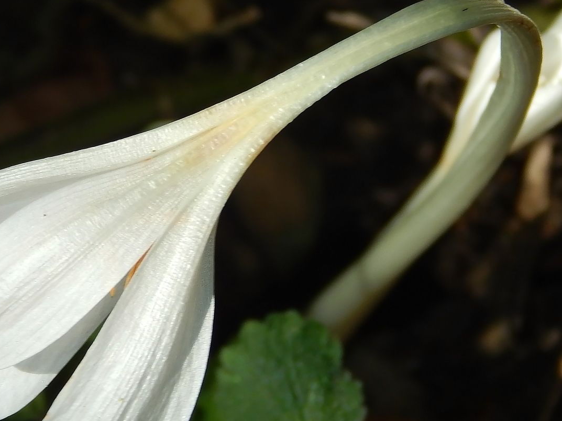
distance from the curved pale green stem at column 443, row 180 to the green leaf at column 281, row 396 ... 3.6 centimeters
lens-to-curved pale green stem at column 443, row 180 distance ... 15.1 centimeters
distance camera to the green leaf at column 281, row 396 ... 15.9 centimeters
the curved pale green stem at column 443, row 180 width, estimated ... 0.6 centimeters
